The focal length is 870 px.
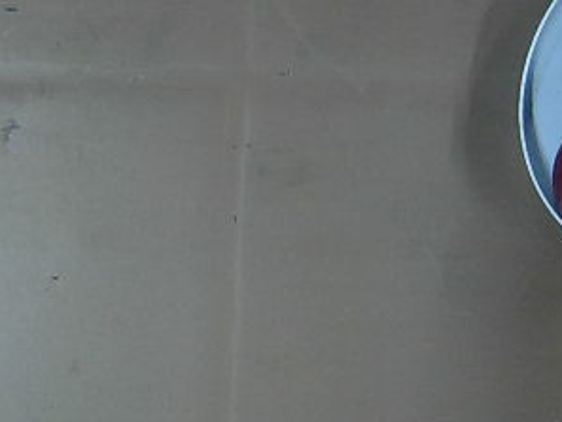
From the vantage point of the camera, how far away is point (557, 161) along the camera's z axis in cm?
45.1

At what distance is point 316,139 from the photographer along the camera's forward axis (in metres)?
0.458

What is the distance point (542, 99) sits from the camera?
0.460 meters

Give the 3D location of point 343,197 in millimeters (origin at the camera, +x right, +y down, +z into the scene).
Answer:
(32, -7, 467)

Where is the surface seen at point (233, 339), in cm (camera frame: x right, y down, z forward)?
(-2.6, 7.0, 47.9)

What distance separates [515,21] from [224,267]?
0.643 feet

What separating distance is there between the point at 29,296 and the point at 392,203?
200 millimetres

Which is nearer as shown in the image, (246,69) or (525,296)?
(246,69)

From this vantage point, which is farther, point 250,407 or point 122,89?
point 250,407

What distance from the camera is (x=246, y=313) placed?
47.6 cm

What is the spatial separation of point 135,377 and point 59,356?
0.043 metres

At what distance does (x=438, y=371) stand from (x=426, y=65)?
0.168 m

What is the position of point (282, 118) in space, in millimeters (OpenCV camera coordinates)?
(1, -48, 453)

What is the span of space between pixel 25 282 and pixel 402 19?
9.44 inches

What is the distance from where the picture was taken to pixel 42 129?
0.441 m

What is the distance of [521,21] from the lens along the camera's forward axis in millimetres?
455

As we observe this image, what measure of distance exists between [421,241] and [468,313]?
4.9 cm

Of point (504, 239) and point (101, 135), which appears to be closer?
point (101, 135)

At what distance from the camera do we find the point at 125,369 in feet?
1.561

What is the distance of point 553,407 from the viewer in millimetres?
508

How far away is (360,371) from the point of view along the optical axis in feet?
1.609
